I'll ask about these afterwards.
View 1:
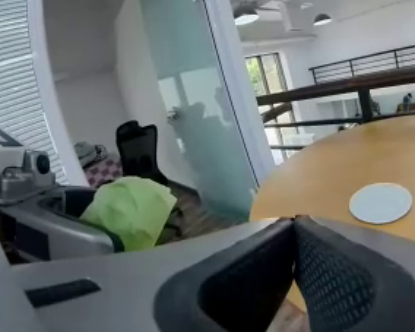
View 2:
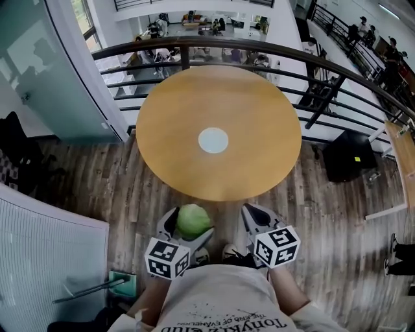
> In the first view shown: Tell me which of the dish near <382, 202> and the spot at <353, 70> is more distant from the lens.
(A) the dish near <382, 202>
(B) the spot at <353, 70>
B
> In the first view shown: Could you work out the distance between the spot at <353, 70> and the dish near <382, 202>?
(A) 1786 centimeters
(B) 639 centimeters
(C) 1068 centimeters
B
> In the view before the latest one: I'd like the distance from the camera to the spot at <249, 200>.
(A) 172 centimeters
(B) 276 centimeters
A
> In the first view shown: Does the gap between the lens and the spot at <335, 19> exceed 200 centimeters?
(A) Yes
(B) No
A
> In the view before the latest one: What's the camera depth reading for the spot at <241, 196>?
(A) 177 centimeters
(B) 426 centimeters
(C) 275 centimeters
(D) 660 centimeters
A
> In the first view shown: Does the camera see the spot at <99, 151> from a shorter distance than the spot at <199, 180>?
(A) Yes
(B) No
B
